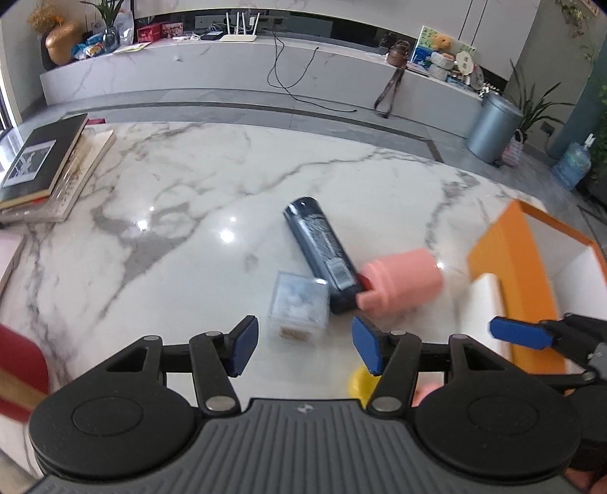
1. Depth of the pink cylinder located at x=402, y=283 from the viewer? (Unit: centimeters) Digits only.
24.1
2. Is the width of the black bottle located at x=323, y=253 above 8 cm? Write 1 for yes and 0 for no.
0
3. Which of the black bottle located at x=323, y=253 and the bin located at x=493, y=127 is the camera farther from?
bin
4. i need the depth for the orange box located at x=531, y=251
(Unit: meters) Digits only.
0.213
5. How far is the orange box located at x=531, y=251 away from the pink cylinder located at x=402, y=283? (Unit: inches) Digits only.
5.6
